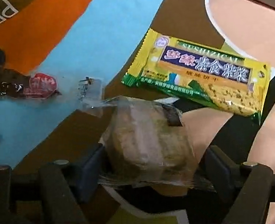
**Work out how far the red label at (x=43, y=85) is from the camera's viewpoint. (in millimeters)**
about 200mm

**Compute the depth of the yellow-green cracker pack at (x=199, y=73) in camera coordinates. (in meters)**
about 0.205m

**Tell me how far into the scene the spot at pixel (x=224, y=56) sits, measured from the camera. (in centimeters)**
about 21.0cm

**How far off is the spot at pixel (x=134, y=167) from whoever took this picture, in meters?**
about 0.126m

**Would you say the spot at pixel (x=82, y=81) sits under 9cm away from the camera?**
nope

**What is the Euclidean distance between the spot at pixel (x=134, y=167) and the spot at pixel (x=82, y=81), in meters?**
about 0.110m

